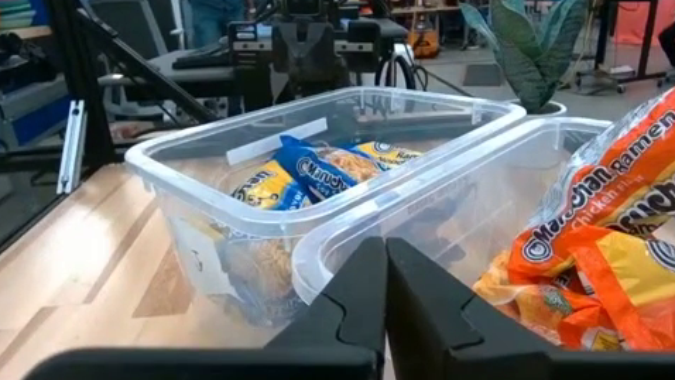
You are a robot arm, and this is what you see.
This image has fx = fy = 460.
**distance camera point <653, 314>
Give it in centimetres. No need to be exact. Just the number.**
19

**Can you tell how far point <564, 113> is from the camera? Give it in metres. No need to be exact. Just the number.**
0.61

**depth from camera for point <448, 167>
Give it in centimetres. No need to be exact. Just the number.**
25

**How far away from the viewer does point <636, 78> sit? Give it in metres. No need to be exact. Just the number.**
4.75

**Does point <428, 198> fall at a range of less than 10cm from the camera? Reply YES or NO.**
NO

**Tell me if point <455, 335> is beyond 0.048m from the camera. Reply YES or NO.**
YES

